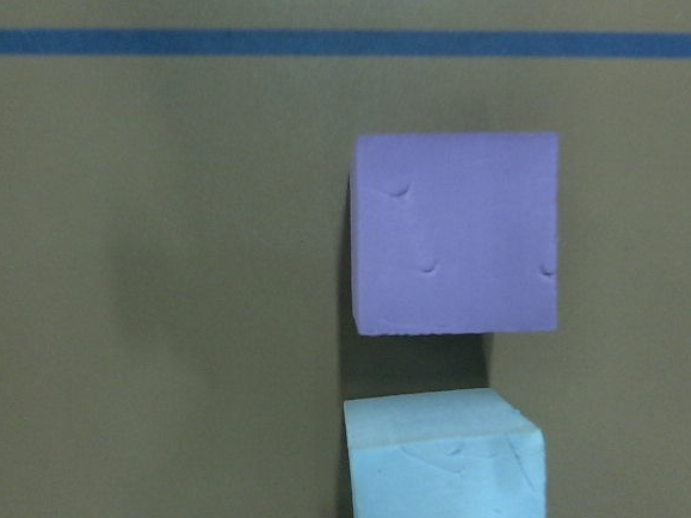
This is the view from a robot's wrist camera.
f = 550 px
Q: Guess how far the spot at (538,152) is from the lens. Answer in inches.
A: 6.6 in from the camera.
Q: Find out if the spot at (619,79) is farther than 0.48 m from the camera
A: no
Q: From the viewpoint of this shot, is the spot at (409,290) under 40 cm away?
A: yes
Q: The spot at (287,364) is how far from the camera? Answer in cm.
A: Depth: 22.8 cm.
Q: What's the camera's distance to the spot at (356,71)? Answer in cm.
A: Estimated at 22.5 cm.
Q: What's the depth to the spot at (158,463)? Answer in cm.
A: It's about 22.8 cm away.
